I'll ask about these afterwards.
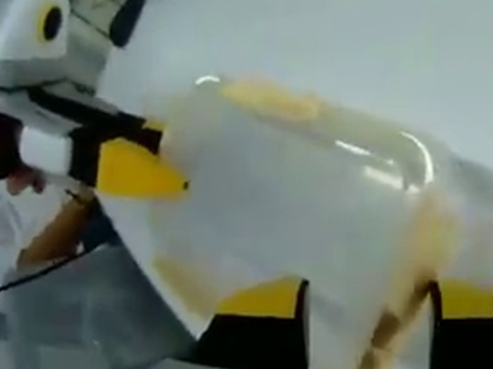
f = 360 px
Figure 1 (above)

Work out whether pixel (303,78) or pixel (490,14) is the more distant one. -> pixel (303,78)
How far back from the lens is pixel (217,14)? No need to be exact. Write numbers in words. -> three hundred sixty-eight millimetres
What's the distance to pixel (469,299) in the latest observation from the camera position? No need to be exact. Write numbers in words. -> eighty-seven millimetres
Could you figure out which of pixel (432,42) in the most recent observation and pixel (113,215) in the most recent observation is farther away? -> pixel (113,215) in the most recent observation
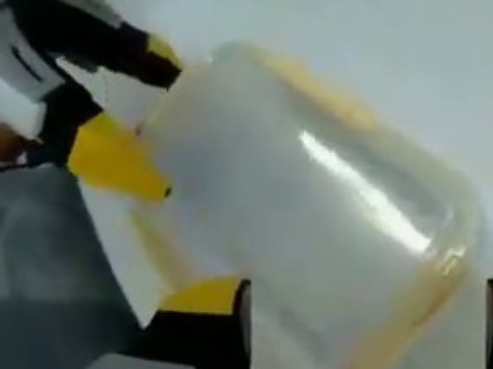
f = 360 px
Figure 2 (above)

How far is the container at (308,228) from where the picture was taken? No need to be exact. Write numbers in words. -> two hundred twenty millimetres
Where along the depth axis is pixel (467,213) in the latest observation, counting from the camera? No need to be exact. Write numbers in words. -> one hundred sixty-eight millimetres
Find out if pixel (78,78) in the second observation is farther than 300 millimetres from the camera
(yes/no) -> yes
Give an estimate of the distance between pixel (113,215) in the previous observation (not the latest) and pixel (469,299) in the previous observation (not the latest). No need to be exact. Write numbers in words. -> four hundred sixty-four millimetres
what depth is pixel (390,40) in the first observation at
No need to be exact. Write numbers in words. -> two hundred four millimetres
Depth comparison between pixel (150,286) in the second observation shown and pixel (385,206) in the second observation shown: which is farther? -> pixel (150,286) in the second observation shown
